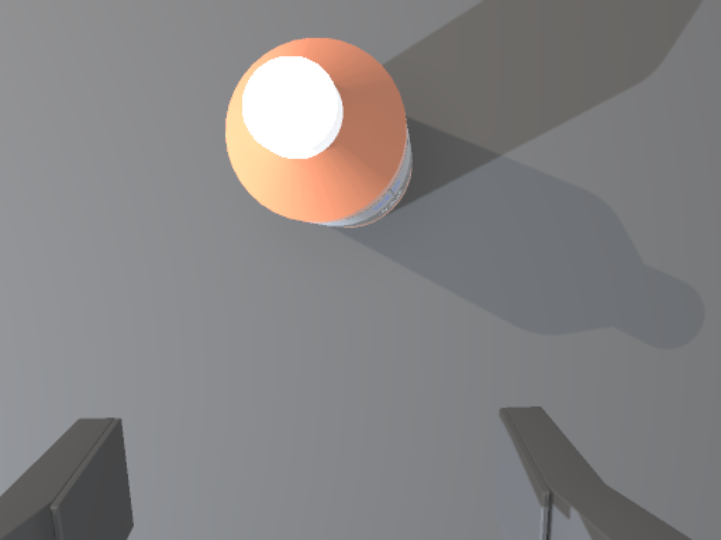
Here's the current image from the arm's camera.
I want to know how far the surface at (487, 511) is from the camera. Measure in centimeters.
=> 35.3 cm
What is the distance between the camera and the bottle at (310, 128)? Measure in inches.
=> 7.9 in
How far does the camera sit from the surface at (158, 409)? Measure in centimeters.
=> 36.9 cm
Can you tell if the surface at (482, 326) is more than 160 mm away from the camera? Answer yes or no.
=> Yes
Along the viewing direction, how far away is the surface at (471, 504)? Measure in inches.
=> 13.9 in
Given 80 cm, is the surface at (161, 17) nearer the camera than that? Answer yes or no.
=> Yes
